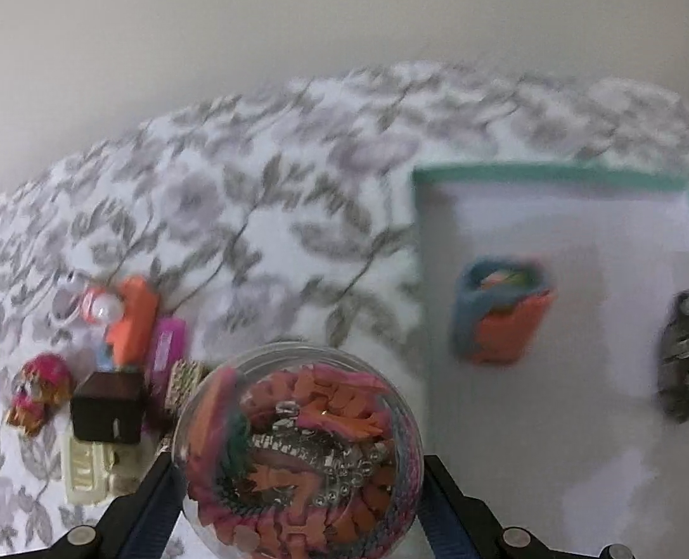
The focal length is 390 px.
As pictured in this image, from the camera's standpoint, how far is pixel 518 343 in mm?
172

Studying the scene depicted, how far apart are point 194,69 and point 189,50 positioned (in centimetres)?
2.7

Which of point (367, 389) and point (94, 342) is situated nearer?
point (367, 389)

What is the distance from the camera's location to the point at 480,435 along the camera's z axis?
0.178 m

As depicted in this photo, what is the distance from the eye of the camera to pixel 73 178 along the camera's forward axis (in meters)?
0.438

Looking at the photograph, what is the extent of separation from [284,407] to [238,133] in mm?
341

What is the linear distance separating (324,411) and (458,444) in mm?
112

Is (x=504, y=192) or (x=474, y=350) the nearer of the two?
(x=474, y=350)

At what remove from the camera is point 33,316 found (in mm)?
307

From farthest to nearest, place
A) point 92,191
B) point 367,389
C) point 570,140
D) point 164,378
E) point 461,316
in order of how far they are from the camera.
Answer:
point 92,191 > point 570,140 > point 164,378 > point 461,316 > point 367,389

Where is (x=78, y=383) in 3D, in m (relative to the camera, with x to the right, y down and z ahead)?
(-0.210, 0.075, 0.248)

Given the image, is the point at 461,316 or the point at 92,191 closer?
the point at 461,316

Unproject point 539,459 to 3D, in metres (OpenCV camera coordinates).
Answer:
(0.103, 0.085, 0.165)

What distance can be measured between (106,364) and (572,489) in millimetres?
297

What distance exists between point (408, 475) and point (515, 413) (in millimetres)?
115

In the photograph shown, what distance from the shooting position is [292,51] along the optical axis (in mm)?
395

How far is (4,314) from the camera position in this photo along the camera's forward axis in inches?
12.80

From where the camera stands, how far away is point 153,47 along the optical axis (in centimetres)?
38.2

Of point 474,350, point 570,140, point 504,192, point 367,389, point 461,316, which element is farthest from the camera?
point 570,140

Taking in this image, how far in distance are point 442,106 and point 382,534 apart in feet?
1.125

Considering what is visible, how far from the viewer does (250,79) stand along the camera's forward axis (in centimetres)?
42.3

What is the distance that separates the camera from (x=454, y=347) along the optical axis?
20.2cm

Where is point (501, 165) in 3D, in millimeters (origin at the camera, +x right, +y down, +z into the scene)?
(104, -79, 238)
